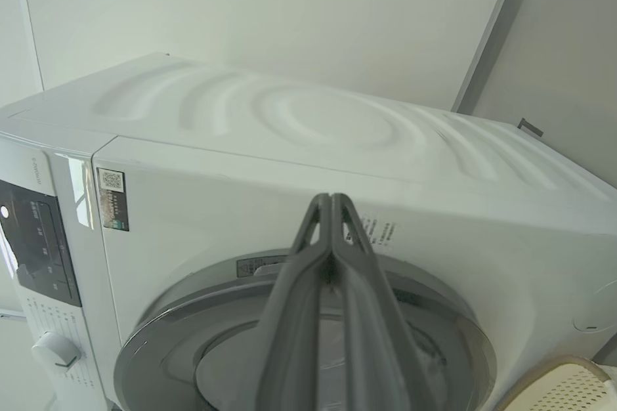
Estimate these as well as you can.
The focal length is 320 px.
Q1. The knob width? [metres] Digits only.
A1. 0.052

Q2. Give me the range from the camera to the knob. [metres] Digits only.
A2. 0.391

